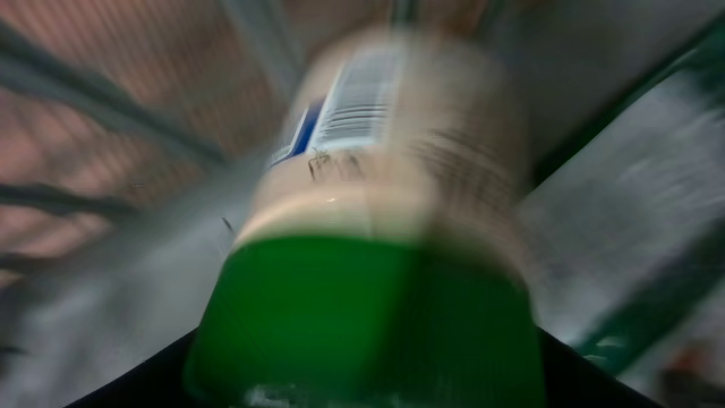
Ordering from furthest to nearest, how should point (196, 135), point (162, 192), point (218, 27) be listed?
point (162, 192), point (196, 135), point (218, 27)

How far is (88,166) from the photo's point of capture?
3.51 inches

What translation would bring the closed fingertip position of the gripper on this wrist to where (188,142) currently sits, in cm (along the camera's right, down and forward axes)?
(-4.8, -5.1, 0.7)

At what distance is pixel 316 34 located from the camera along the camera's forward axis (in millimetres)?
84

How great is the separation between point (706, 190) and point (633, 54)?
55 millimetres

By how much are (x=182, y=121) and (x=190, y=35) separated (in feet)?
0.099

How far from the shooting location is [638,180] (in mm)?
130

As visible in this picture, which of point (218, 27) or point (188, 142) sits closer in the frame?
point (218, 27)

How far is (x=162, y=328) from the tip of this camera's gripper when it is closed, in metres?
0.090

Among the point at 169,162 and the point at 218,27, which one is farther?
the point at 169,162

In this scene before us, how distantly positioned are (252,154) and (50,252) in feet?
0.244

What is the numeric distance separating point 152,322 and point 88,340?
0.085ft

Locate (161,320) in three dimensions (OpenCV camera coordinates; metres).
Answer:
(-0.078, 0.044, 0.140)

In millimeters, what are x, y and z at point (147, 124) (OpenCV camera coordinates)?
(-51, -19, 85)

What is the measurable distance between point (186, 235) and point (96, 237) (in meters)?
0.028

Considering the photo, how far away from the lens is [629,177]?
0.426 feet

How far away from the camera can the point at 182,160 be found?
0.110m

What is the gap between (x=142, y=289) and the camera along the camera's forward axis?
0.460ft

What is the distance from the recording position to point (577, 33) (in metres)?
0.134

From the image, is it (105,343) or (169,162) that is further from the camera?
(105,343)

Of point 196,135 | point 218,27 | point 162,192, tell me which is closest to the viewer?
point 218,27

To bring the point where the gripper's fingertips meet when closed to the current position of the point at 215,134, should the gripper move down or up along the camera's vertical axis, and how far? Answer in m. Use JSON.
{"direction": "up", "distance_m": 0.054}

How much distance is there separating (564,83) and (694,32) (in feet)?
0.166

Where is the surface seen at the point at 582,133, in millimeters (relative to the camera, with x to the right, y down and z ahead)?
(79, -26, 133)

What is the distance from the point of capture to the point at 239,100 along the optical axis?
95mm

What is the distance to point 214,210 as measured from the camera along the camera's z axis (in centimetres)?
13.7

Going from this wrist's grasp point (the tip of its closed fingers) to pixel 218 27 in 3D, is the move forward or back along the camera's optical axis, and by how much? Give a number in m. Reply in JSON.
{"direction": "back", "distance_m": 0.027}
